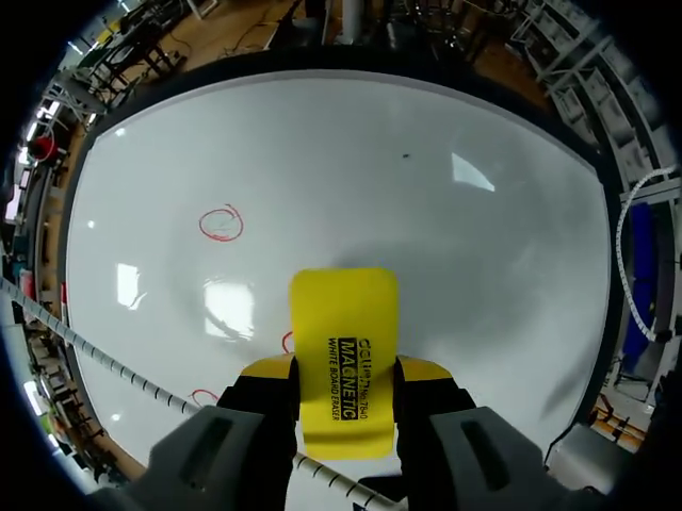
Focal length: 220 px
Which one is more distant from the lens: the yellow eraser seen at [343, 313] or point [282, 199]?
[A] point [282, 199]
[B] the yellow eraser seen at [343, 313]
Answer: A
